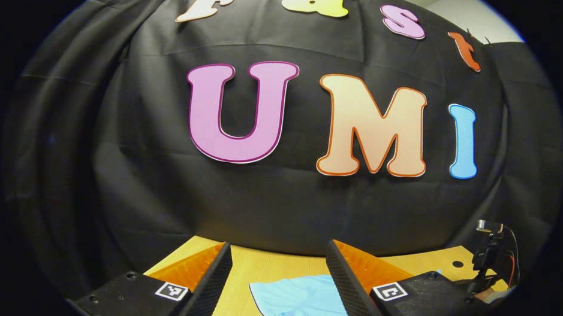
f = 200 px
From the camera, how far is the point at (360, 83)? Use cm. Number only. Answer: 45.6
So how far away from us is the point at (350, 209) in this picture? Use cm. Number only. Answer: 48.8
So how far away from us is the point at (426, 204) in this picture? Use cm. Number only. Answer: 45.4
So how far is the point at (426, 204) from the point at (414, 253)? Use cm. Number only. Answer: 22.9
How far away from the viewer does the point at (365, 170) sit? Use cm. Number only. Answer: 46.7
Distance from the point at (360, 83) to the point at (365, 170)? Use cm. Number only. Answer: 26.9
